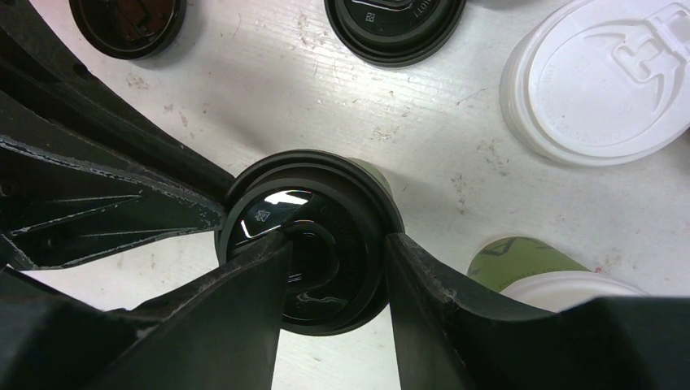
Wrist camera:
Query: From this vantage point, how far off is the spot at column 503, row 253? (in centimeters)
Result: 20.5 centimeters
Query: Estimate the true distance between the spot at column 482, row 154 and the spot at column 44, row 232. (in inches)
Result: 9.6 inches
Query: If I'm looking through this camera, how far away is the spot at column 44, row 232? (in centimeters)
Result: 14.3 centimeters
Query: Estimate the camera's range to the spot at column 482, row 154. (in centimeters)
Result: 24.1 centimeters
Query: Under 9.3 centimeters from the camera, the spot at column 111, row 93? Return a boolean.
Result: false
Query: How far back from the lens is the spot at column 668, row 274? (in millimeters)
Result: 230 millimeters
